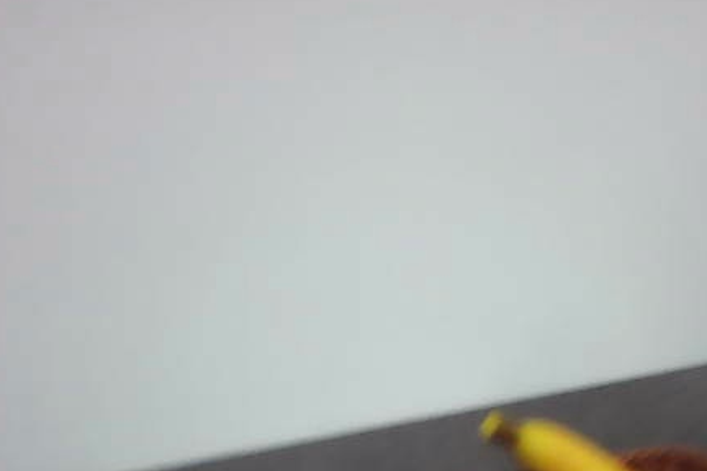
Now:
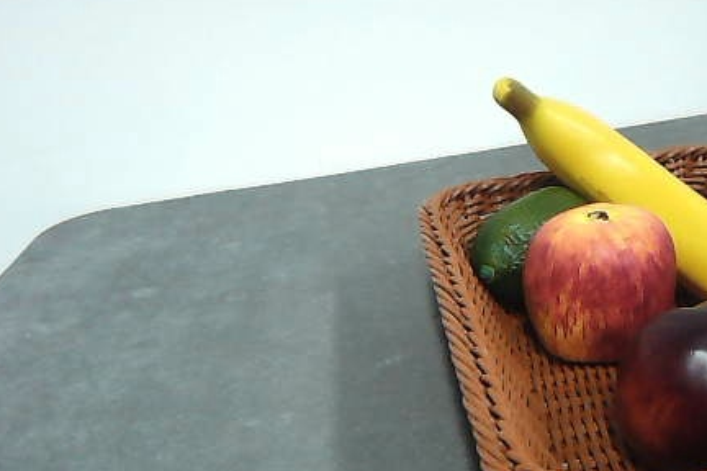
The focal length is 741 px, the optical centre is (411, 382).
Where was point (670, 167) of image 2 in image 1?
[643, 468]
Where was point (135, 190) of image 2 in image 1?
[154, 456]
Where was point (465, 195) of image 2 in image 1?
out of view
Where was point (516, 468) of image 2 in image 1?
out of view
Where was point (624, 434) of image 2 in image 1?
out of view
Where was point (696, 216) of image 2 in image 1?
out of view
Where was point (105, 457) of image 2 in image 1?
out of view
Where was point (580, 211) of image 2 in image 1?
out of view
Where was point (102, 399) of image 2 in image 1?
out of view
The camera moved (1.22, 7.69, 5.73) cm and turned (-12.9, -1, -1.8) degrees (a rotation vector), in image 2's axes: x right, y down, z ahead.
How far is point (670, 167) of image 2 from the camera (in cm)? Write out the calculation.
Match in image 1: (643, 468)
Lens distortion: small
With the camera's turn undone = (643, 468) rotated by (12.9, 1, 1.8) degrees = (657, 308)
Shift in y = 308 − 167 = 141 px
Pixels from centre = 308 − 382 = -74 px
Depth = (focal length × move down − pixels from centre × move ahead) ÷ shift = (741 × 7.69 − (-74) × 5.73) ÷ 141 = (5698.29 − (-424.02)) ÷ 141 = 6122.31 ÷ 141 = 43.4 cm
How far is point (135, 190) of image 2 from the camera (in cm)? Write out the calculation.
Match in image 1: (154, 456)
Lens distortion: small
With the camera's turn undone = (154, 456) rotated by (12.9, 1, 1.8) degrees = (168, 281)
Shift in y = 281 − 190 = 91 px
Pixels from centre = 281 − 382 = -101 px
Depth = (focal length × move down − pixels from centre × move ahead) ÷ shift = (741 × 7.69 − (-101) × 5.73) ÷ 91 = (5698.29 − (-578.73)) ÷ 91 = 6277.02 ÷ 91 = 69.0 cm
